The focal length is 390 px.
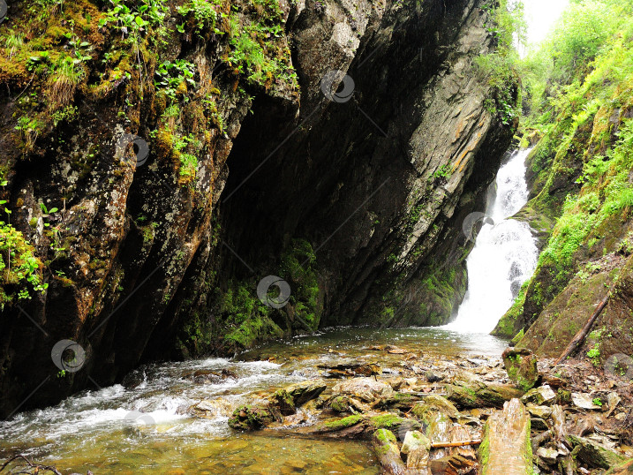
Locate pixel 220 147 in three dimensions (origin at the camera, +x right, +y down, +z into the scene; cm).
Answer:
(-203, -190, 839)

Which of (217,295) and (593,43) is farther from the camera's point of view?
(593,43)

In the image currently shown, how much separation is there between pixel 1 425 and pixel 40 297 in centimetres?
167

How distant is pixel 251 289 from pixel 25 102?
8957mm

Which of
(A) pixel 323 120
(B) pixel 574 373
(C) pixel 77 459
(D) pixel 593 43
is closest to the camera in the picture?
(C) pixel 77 459

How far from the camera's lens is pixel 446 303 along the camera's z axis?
22.5 meters

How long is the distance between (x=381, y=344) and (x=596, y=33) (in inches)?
1242

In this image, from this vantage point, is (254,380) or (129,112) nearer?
(129,112)

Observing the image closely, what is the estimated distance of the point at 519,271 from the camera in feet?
71.1

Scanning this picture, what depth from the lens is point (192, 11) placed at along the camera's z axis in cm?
687

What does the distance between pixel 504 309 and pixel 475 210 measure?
5.75m

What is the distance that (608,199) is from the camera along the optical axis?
10111 mm

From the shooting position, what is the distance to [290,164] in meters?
12.3

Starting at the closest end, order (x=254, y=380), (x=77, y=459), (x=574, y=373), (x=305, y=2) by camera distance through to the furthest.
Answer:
(x=77, y=459) < (x=574, y=373) < (x=254, y=380) < (x=305, y=2)

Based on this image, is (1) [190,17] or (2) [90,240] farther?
(1) [190,17]

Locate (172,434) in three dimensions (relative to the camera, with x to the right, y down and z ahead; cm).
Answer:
(-175, 241, 484)

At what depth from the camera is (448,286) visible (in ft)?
75.7

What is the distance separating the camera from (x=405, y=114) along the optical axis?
17.0m

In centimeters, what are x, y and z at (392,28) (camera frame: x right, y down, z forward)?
(260, -713, 1341)

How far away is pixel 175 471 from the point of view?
385 cm

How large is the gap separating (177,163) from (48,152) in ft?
6.52

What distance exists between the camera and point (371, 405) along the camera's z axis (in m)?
5.66

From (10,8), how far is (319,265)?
13022mm
